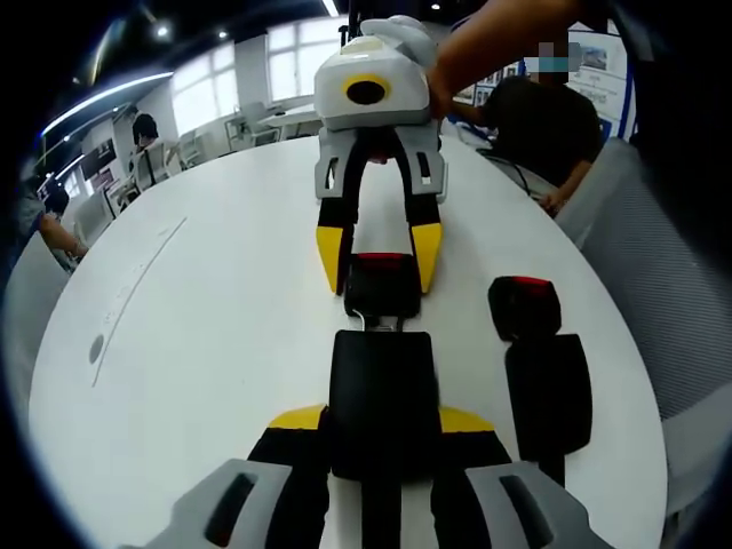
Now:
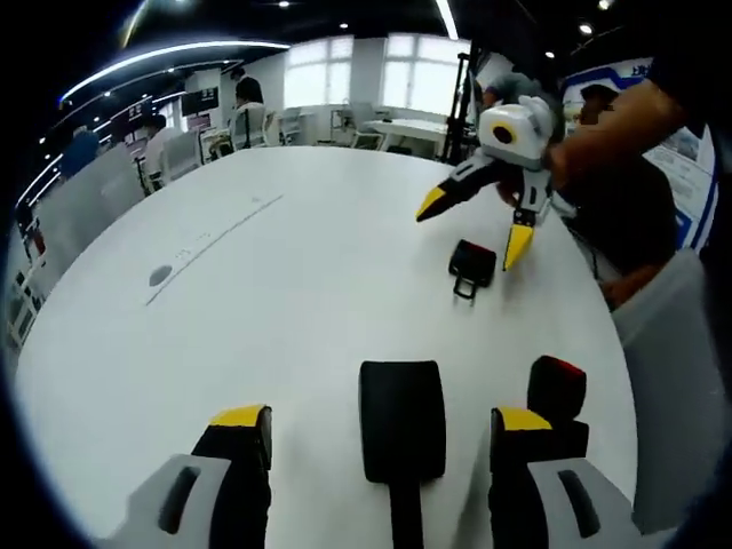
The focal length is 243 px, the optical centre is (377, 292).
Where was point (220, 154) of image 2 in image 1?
[128, 204]
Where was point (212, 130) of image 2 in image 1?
[116, 184]
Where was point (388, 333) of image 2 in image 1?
[316, 316]
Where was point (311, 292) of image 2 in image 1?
[228, 303]
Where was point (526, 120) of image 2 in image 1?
[399, 56]
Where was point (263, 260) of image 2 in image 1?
[178, 289]
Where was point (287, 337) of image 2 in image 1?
[218, 360]
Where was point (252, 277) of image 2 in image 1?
[172, 311]
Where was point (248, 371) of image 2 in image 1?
[194, 410]
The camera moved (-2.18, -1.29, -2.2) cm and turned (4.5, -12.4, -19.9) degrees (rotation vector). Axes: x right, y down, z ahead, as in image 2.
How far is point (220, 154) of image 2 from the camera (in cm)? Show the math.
Same point in image 1: (128, 204)
Lens distortion: too large to triangulate
Estimated depth ≈ 195.4 cm
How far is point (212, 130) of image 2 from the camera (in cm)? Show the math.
Same point in image 1: (116, 184)
Lens distortion: too large to triangulate
Estimated depth ≈ 195.4 cm
